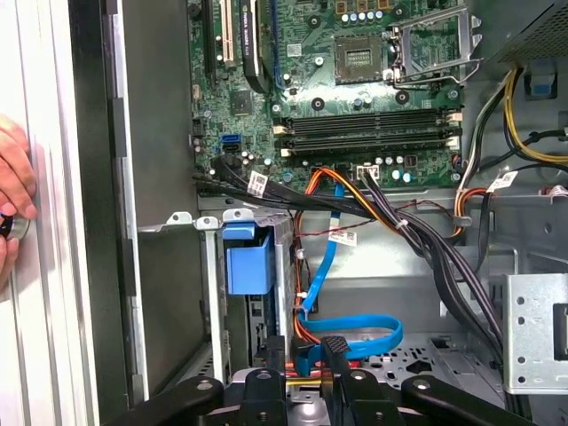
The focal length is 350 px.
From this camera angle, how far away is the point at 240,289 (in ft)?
0.642

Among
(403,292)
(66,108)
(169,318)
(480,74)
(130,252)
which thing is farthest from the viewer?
(66,108)

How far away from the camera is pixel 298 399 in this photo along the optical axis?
22.7cm

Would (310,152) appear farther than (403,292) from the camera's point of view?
No

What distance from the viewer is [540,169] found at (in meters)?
0.308

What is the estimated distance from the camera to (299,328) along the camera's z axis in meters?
0.257

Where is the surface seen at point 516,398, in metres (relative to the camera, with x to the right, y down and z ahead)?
(0.131, 0.102, 0.194)

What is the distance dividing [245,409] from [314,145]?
0.253 meters

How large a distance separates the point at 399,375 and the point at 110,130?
269mm

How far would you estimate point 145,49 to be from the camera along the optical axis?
240 millimetres

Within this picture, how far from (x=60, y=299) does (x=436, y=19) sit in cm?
47.1

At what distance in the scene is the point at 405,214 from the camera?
274 mm

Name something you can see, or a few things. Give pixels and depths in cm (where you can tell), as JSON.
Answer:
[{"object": "disk", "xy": [267, 324], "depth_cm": 20.3}, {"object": "blue flat cable", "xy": [355, 321]}, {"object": "blue latch", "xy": [249, 257], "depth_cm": 19.4}]

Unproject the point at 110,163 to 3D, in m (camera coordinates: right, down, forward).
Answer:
(-0.091, -0.028, 0.185)

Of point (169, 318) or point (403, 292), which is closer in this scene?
point (169, 318)

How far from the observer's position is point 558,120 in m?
0.306

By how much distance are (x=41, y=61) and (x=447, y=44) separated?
41.4 cm

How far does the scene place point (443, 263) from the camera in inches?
9.29
